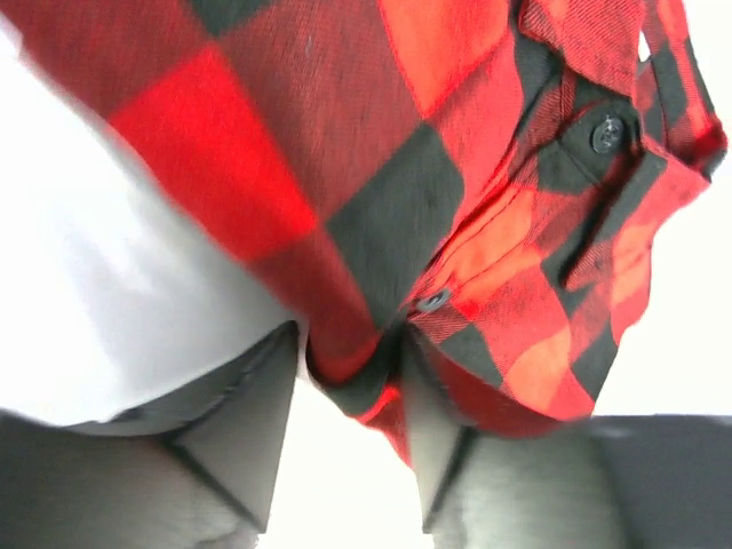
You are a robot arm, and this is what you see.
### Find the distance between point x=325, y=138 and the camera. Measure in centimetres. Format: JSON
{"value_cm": 11.2}

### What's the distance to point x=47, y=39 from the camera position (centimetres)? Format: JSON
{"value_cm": 9.3}

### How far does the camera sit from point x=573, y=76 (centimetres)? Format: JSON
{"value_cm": 14.7}

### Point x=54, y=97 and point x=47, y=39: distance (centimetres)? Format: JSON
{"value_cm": 1.1}

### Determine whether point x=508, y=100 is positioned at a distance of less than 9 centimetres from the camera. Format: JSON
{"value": false}

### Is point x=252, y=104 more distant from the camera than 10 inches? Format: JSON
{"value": false}

